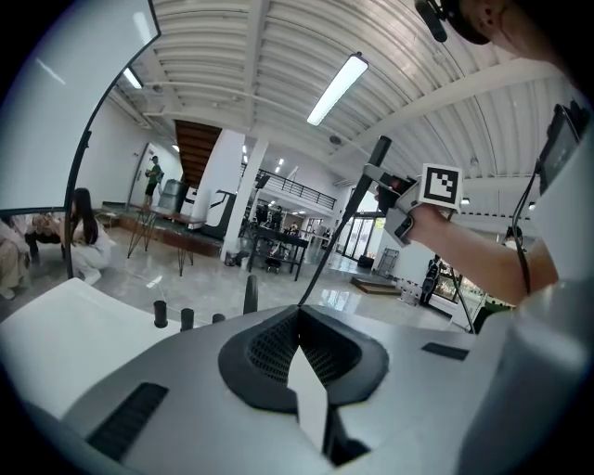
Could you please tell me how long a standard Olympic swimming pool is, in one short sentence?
A standard Olympic swimming pool is 50 metres long.
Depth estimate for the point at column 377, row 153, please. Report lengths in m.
0.26 m
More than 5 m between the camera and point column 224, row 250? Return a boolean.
false
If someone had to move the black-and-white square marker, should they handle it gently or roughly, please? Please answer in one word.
Gently.
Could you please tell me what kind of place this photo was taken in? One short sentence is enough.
It was taken inside a large, bright indoor hall with a white ceiling and a shiny floor.
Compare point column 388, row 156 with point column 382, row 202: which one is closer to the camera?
point column 382, row 202
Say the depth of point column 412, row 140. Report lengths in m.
1.60 m
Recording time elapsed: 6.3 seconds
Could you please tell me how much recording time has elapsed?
The elapsed recording time is 6.3 seconds.
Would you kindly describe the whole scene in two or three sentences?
The view is a wide, fisheye look across a spacious white hall, with a grey and black device in the foreground. On the right, a person's arm reaches out beside a black-and-white square marker. Several people can be seen in the background, including some crouching or sitting on the left.
